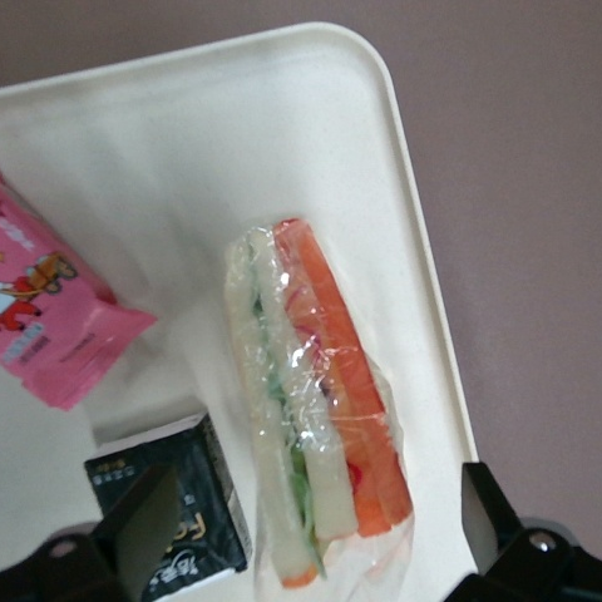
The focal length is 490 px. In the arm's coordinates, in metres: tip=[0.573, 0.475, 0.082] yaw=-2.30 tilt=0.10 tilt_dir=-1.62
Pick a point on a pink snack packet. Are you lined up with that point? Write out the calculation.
Pink snack packet: at (24, 295)
Going straight down, the gripper lands at: (322, 426)
Gap right in the picture ≈ -0.117 m
Gap up in the picture ≈ 0.056 m
Picture right, in the arm's axes = (cos(yaw), sin(yaw)) = (cos(-2.30), sin(-2.30)) = (-0.666, -0.746)
Picture up, in the arm's axes = (-sin(yaw), cos(yaw)) = (0.746, -0.666)
Move = gap right × picture right + gap up × picture up = -0.117 × (-0.666, -0.746) + 0.056 × (0.746, -0.666) = (0.120, 0.050) m
New position = tip + move = (0.573, 0.475) + (0.120, 0.050) = (0.693, 0.525) m
Length of the move = √(0.120² + 0.050²) = 0.130 m
Lined up (within 0.02 m)? 0.130 ≥ 0.02, so no
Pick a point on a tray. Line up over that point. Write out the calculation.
Tray: at (152, 157)
Going straight down, the gripper lands at: (322, 426)
Gap right in the picture ≈ -0.076 m
Gap up in the picture ≈ 0.118 m
Picture right, in the arm's axes = (cos(yaw), sin(yaw)) = (cos(-2.30), sin(-2.30)) = (-0.666, -0.746)
Picture up, in the arm's axes = (-sin(yaw), cos(yaw)) = (0.746, -0.666)
Move = gap right × picture right + gap up × picture up = -0.076 × (-0.666, -0.746) + 0.118 × (0.746, -0.666) = (0.139, -0.022) m
New position = tip + move = (0.573, 0.475) + (0.139, -0.022) = (0.712, 0.453) m
Length of the move = √(0.139² + (-0.022)²) = 0.141 m
Lined up to begin with (within 0.02 m)? 0.141 ≥ 0.02, so no
